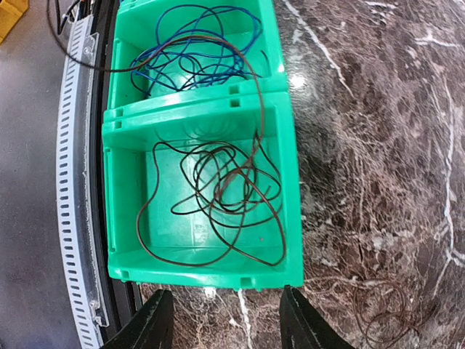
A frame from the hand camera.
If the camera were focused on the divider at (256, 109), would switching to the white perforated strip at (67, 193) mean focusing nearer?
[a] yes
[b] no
[b] no
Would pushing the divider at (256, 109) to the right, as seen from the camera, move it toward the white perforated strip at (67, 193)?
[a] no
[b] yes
[a] no
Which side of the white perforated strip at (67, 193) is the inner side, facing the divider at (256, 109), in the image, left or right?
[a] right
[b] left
[a] right
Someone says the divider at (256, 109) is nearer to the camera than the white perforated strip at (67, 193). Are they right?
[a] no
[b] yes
[b] yes
